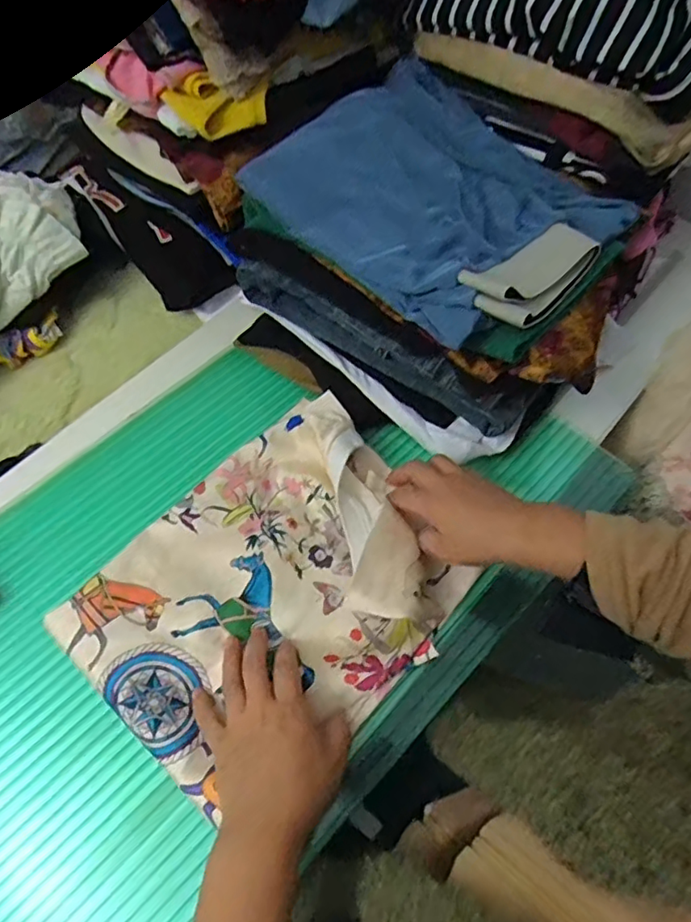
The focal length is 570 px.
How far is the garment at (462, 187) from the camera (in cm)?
53.0
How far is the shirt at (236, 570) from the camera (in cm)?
48.1
